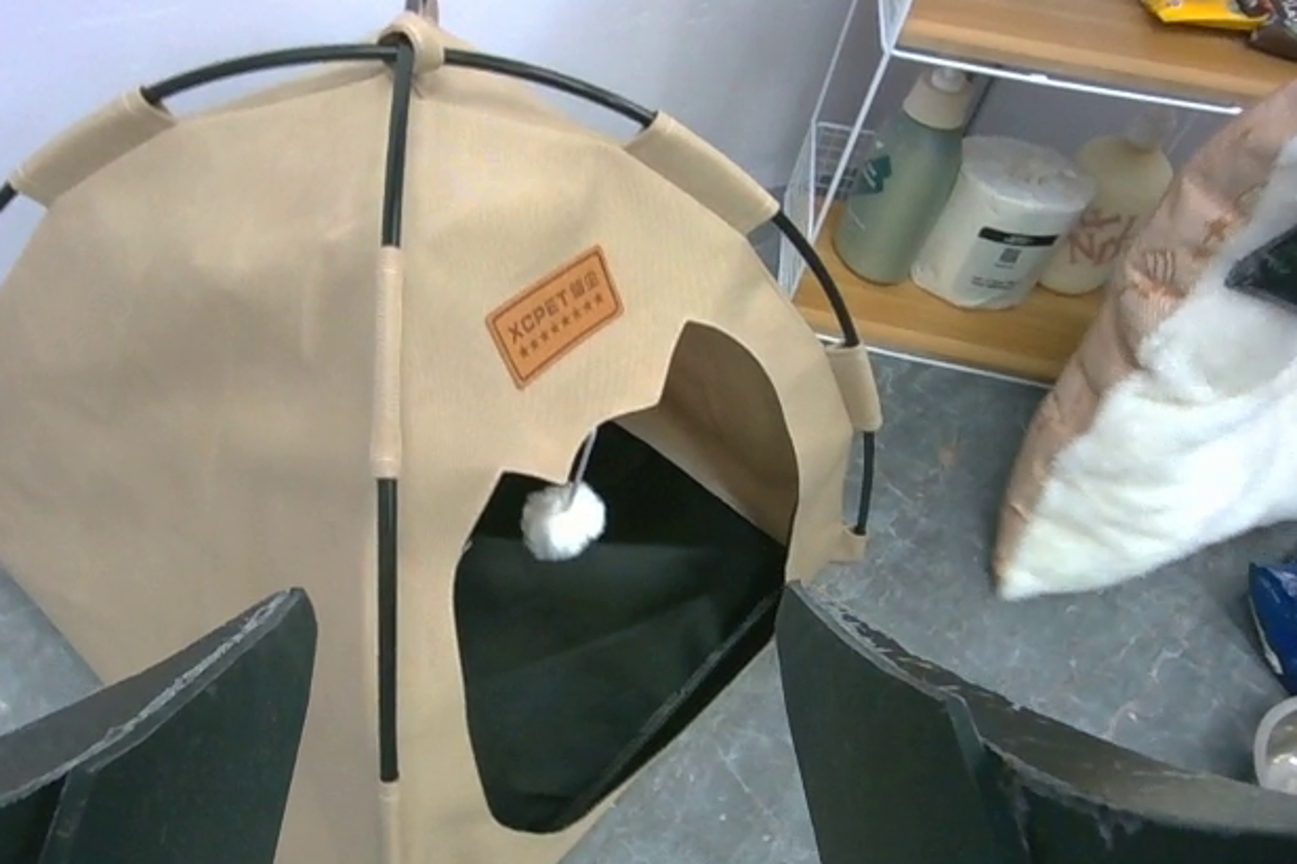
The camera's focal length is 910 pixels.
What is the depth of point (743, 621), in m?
0.59
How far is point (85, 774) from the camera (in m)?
0.07
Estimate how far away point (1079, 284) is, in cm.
79.9
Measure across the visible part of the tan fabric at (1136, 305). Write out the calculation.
Physical span: about 28.3 cm
Edge pixels: (1003, 497), (1293, 82)
Apparent span = sqrt((1293 - 1003)^2 + (497 - 82)^2) = 506 px
